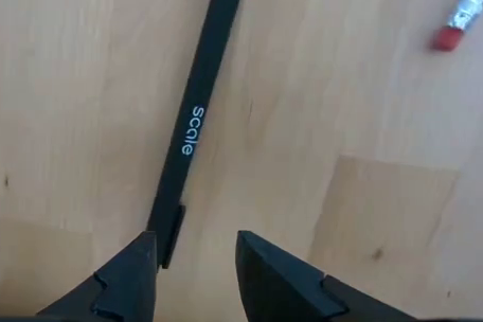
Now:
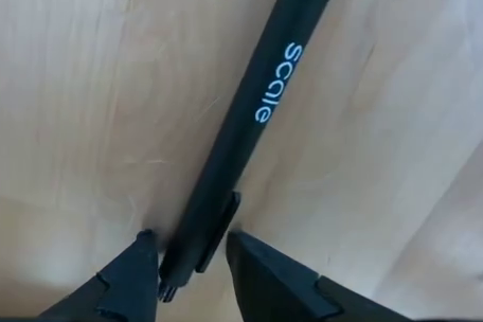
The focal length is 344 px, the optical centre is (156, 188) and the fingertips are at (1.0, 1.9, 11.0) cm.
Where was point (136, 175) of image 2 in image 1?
[117, 198]
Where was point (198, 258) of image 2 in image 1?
[162, 256]
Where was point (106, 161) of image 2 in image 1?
[97, 190]
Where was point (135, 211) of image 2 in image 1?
[119, 225]
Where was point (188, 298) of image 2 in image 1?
[164, 296]
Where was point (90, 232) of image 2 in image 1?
[89, 246]
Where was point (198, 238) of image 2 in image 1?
[161, 241]
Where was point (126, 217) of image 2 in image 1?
[113, 231]
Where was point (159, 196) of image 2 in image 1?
[134, 213]
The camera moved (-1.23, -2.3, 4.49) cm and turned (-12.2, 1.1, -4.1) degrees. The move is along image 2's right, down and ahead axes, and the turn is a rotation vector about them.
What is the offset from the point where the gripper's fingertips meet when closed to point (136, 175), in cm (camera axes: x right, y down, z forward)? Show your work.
In image 1: (117, 198)
Lens distortion: small
With the camera's turn undone = (117, 198) rotated by (12.2, -1.1, 4.1) degrees = (112, 121)
Disparity in y = 121 - 175 = -54 px
Pixels from centre = 121 - 188 = -67 px
Depth = (focal length · move down - pixels from centre · move ahead) / disparity = (344 · (-2.3) - (-67) · 4.49) / (-54) = (-791.2 - (-300.83)) / (-54) = -490.37 / (-54) = 9.1 cm
Right of the camera = (x - centre x) · depth / focal length = (136 - 156) · 9.1 / 344 = -0.5 cm
Down from the camera = (y - centre y) · depth / focal length = (175 - 188) · 9.1 / 344 = -0.3 cm
Offset = (right, down, depth) - fingertips = (-0.5, -0.3, 9.1) - (1.0, 1.9, 11.0) = (-1.5, -2.2, -1.9) cm
Between the fingers? no
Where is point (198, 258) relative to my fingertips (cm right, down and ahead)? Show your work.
In image 1: (162, 256)
Lens distortion: small
With the camera's turn undone = (162, 256) rotated by (12.2, -1.1, 4.1) degrees = (153, 182)
Disparity in y = 182 - 258 = -76 px
Pixels from centre = 182 - 188 = -6 px
Depth = (focal length · move down - pixels from centre · move ahead) / disparity = (344 · (-2.3) - (-6) · 4.49) / (-76) = (-791.2 - (-26.94)) / (-76) = -764.26 / (-76) = 10.1 cm
Right of the camera = (x - centre x) · depth / focal length = (198 - 156) · 10.1 / 344 = 1.2 cm
Down from the camera = (y - centre y) · depth / focal length = (258 - 188) · 10.1 / 344 = 2.1 cm
Offset = (right, down, depth) - fingertips = (1.2, 2.1, 10.1) - (1.0, 1.9, 11.0) = (0.2, 0.2, -0.9) cm
Between the fingers? yes
